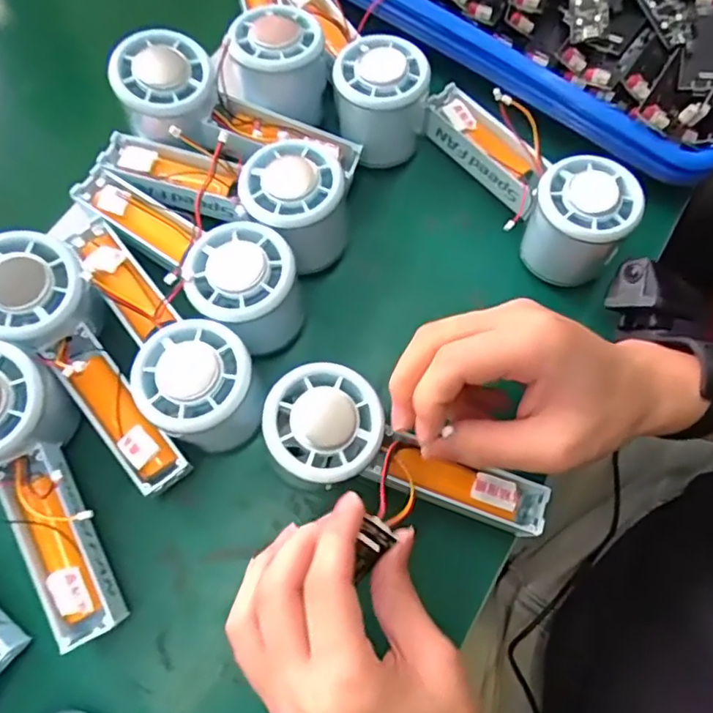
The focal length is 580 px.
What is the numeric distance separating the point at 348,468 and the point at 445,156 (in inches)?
9.15

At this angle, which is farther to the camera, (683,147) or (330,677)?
(683,147)

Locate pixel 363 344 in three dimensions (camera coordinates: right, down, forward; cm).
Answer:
(0.4, -0.7, 35.0)

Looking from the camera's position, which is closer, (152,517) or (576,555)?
(152,517)

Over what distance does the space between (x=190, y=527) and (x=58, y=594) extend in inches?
2.70

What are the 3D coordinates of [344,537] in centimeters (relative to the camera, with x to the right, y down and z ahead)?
(-0.5, 7.4, 23.5)

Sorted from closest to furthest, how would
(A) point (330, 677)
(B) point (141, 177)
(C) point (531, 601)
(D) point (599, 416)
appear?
(A) point (330, 677), (D) point (599, 416), (B) point (141, 177), (C) point (531, 601)

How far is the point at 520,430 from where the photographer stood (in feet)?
0.858

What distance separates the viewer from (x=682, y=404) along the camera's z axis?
0.287 meters

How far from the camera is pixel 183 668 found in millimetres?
300

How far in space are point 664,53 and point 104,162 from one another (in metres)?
0.369

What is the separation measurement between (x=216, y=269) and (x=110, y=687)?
8.51 inches

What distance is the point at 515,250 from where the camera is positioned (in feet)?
1.217

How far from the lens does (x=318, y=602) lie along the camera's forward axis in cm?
22.1

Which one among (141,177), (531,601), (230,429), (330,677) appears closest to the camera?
(330,677)

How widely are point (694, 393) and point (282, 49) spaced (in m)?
0.294

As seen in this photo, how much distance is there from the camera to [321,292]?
1.183ft

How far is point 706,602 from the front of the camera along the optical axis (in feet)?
0.940

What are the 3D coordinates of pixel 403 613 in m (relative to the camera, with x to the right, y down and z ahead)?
(0.020, 0.111, 0.248)

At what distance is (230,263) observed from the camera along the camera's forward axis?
0.299 metres

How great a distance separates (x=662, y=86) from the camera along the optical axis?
0.371 metres

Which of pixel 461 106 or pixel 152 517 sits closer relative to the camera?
pixel 152 517

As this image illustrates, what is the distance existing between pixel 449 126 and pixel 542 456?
0.732ft
